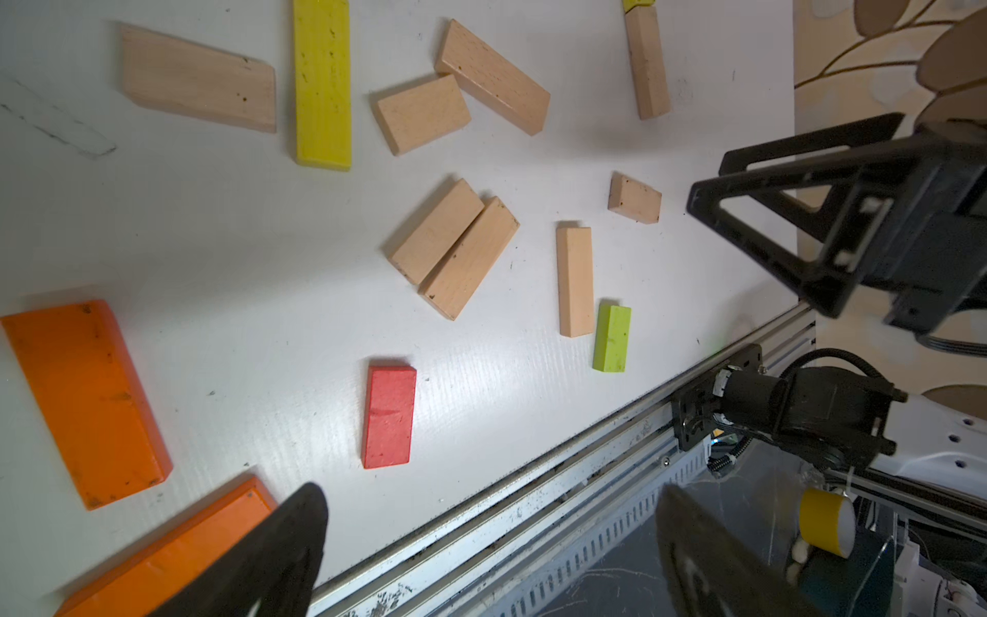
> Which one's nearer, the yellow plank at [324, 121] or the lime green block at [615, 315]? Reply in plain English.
the yellow plank
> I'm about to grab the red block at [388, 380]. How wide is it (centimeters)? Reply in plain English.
Something like 2.9 cm.
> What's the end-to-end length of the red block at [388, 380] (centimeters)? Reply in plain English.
I'd say 6.1 cm.
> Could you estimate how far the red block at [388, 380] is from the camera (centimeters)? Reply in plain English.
The camera is 22.1 cm from the red block at [388, 380].
